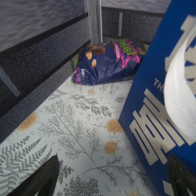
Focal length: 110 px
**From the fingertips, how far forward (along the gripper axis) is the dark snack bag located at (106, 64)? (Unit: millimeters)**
approximately 209 mm

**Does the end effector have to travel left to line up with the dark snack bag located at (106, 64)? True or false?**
true

